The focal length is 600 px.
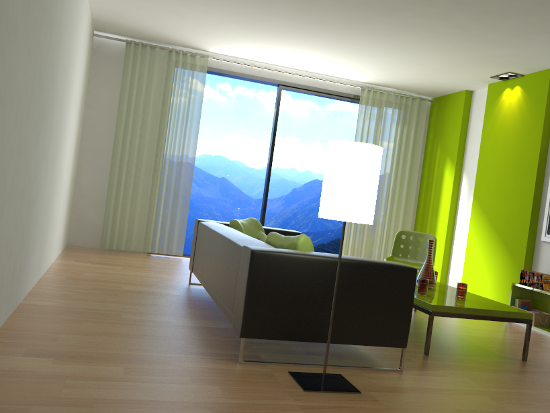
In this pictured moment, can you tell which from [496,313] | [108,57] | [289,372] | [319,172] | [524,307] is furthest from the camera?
[319,172]

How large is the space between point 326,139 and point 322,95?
6137 millimetres

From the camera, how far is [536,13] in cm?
466

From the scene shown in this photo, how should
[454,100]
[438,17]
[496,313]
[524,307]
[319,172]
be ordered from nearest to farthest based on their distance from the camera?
1. [496,313]
2. [438,17]
3. [524,307]
4. [454,100]
5. [319,172]

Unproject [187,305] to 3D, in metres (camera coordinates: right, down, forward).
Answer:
(-0.68, 0.77, 4.65)

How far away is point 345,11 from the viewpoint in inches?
207

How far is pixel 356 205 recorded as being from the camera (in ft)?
9.60

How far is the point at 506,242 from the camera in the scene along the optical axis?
6.47 metres

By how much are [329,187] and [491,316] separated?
186 centimetres

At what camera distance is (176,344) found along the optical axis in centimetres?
347

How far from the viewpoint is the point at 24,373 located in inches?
105

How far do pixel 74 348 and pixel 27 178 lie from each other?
3.67ft

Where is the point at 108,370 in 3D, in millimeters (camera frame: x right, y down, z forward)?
(-790, 778, 2854)

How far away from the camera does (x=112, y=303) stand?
435 cm

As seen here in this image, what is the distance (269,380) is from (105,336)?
1058mm

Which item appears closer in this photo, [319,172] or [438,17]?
[438,17]

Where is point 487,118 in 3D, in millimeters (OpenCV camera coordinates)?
(2564, -1063, 7119)

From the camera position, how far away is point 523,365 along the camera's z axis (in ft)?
13.2

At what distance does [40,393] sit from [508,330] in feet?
13.9

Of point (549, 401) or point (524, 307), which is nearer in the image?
point (549, 401)

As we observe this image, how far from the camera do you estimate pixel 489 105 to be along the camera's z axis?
23.3ft

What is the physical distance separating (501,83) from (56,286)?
532 cm

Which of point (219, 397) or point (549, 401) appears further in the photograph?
point (549, 401)
